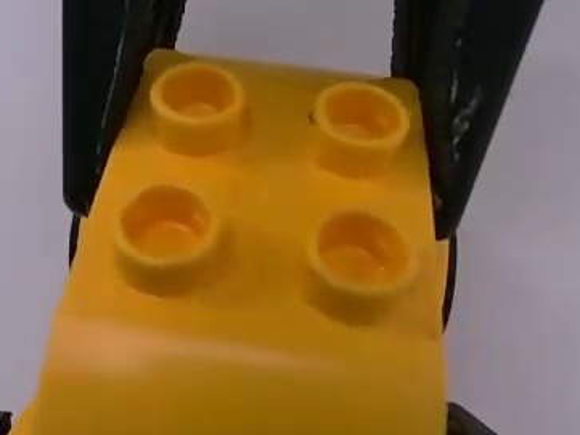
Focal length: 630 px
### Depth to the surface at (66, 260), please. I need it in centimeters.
12.4 cm, roughly.

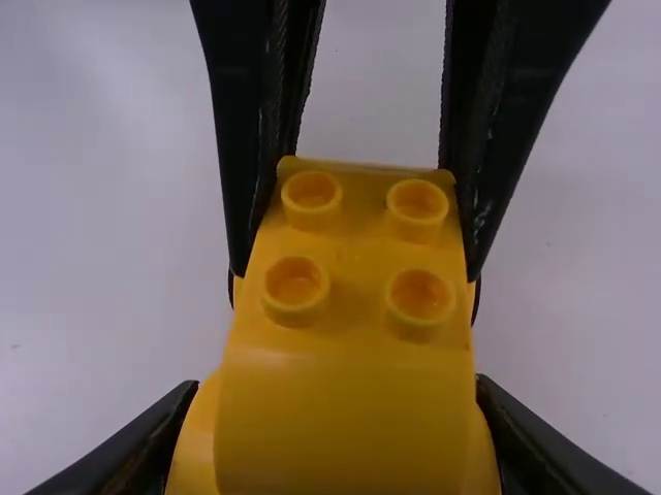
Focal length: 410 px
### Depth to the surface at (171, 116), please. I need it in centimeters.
17.6 cm, roughly.

